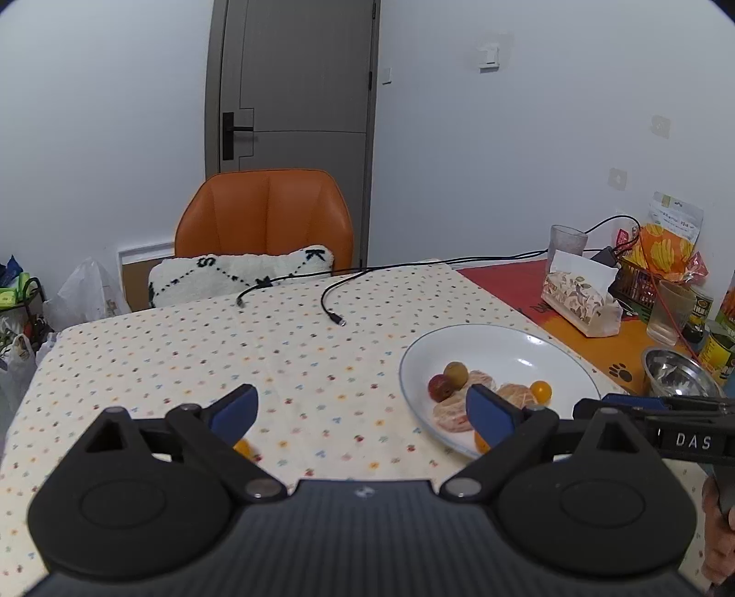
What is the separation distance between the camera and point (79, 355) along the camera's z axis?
335mm

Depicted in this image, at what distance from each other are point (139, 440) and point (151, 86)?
5.656 feet

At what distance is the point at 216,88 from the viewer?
1236mm

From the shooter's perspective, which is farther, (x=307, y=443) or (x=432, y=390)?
(x=432, y=390)

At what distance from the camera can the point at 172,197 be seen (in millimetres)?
1387

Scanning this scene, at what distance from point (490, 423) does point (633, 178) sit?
2.907ft

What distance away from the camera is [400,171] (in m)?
1.546

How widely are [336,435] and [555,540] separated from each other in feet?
0.852

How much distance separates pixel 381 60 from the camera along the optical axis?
1.469 m

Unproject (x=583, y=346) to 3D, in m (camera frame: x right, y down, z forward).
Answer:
(0.322, 0.058, 0.427)

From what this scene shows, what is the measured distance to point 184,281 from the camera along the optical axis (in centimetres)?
72.6

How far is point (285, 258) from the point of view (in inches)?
32.19

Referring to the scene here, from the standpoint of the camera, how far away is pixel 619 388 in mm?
324

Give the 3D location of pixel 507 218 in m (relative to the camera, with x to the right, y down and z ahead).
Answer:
(0.482, -0.296, 1.051)

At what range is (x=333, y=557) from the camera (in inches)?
1.61

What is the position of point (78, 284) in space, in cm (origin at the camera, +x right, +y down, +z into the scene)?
(-123.3, -9.7, 108.8)

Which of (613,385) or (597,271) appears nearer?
(613,385)

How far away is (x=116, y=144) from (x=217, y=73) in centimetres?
57.1

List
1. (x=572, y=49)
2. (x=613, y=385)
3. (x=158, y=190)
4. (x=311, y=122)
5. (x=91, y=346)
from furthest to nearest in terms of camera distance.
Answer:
(x=311, y=122), (x=158, y=190), (x=572, y=49), (x=91, y=346), (x=613, y=385)

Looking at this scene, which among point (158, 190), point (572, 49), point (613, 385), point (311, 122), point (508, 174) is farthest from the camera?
point (311, 122)

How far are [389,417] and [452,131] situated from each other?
122.2 centimetres

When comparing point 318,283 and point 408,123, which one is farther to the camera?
point 408,123

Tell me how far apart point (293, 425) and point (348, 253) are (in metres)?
0.597
